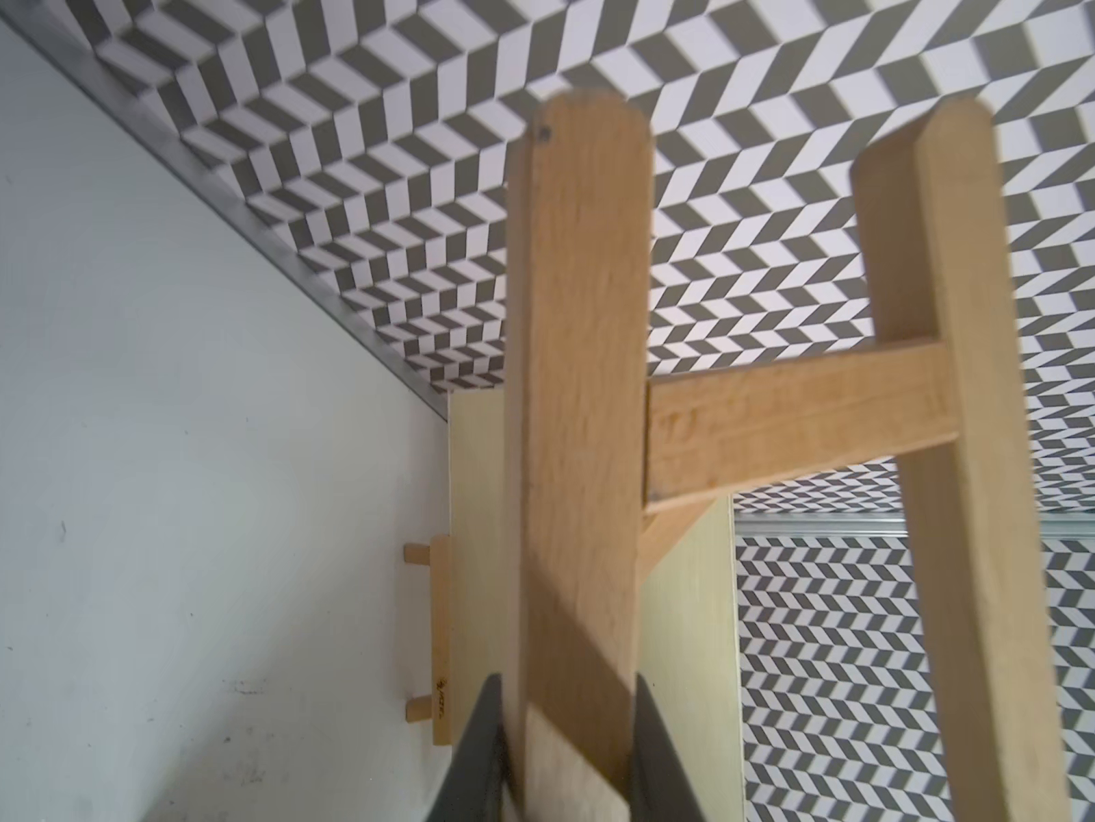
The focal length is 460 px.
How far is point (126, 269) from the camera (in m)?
0.307
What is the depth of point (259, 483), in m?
0.382
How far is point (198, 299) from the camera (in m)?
0.350
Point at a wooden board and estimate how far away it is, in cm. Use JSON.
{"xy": [749, 426], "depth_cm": 7.9}
